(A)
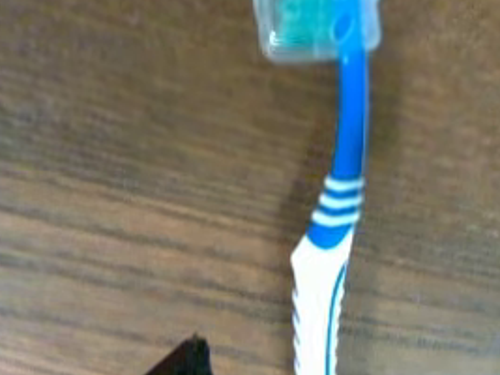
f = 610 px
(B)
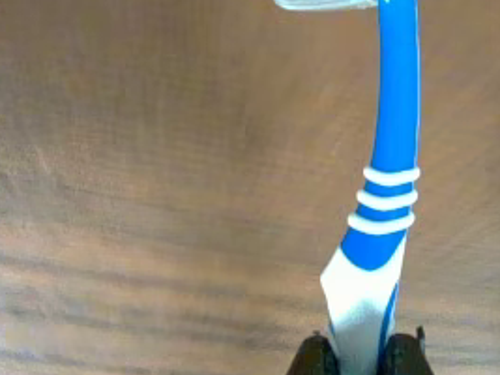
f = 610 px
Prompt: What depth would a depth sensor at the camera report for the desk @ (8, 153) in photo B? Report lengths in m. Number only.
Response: 0.146

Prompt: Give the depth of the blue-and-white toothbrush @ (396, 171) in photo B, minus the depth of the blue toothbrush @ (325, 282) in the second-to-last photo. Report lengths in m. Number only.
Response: -0.050

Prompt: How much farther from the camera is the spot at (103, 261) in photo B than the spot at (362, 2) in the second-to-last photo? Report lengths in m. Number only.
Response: 0.033

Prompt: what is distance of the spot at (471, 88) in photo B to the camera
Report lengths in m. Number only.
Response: 0.132

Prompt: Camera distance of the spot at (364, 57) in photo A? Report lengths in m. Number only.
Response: 0.125

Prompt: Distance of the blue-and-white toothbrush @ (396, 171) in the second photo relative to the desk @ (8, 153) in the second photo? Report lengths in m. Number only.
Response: 0.097

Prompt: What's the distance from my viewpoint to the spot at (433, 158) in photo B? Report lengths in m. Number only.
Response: 0.135

